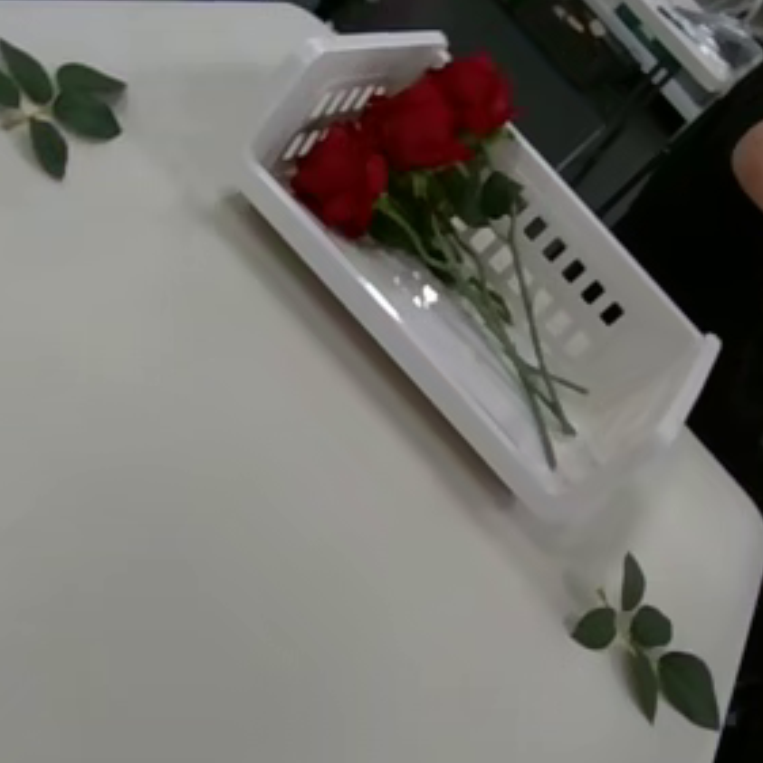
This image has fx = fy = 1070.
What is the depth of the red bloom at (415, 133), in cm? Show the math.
Actual span ≈ 5.9 cm
Edges: (398, 92), (429, 168)
Apparent span = √((429 - 398)² + (168 - 92)²) = 82 px
Distance = focal length · actual span / apparent span = 1070 · 5.9 / 82 = 77.0 cm
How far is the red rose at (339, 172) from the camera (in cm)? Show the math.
Actual span ≈ 6.0 cm
Edges: (312, 147), (374, 204)
Apparent span = √((374 - 312)² + (204 - 147)²) = 84 px
Distance = focal length · actual span / apparent span = 1070 · 6.0 / 84 = 76.4 cm
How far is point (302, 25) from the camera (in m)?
1.05
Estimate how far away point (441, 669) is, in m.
0.61
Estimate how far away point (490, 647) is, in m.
0.66
